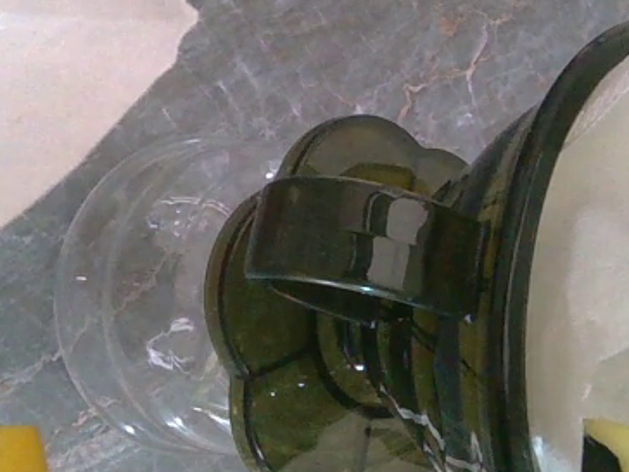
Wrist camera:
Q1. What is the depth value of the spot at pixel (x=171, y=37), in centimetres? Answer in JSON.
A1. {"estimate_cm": 24.4}

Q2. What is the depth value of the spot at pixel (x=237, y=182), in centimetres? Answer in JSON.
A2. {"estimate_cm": 26.0}

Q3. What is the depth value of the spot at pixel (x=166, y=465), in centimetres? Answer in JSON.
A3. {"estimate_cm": 24.0}

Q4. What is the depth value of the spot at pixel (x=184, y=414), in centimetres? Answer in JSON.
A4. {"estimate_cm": 24.5}

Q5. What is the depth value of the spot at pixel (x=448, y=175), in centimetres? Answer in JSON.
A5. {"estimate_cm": 17.6}

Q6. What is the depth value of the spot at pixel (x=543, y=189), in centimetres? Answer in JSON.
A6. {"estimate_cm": 8.4}

